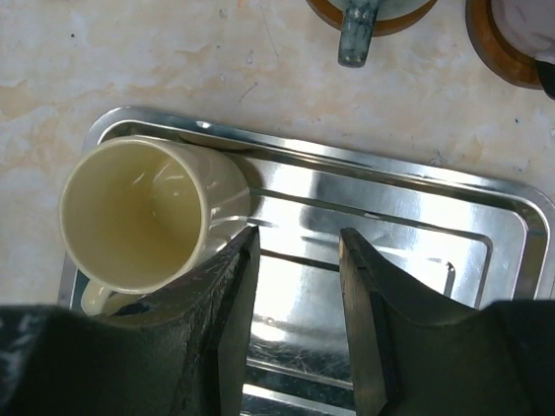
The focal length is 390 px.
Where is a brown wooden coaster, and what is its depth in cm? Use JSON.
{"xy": [512, 65], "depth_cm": 25.9}
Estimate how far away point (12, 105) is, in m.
0.297
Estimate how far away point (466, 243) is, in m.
0.276
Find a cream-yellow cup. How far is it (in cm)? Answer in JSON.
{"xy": [150, 208], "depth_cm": 27.2}
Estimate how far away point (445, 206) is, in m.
0.275
